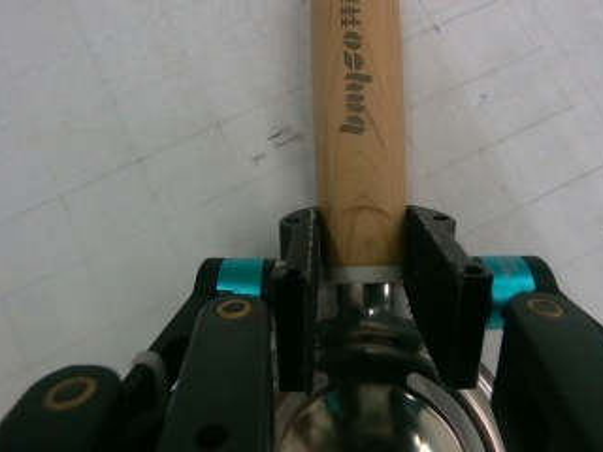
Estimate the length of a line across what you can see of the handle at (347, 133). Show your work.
Physical size ≈ 2.0 cm
Opposite edges: (314, 135), (403, 132)
Size in the image = √((403 − 314)² + (135 − 132)²) = 89 px
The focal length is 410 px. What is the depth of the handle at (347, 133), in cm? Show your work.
Distance = focal length × physical size / size in the image = 410 × 2.0 / 89 = 9.2 cm
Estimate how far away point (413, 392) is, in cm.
8.4
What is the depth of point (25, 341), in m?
0.109
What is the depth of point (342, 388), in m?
0.085
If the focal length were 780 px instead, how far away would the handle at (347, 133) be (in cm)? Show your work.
Distance = focal length × physical size / size in the image = 780 × 2.0 / 89 = 17.5 cm
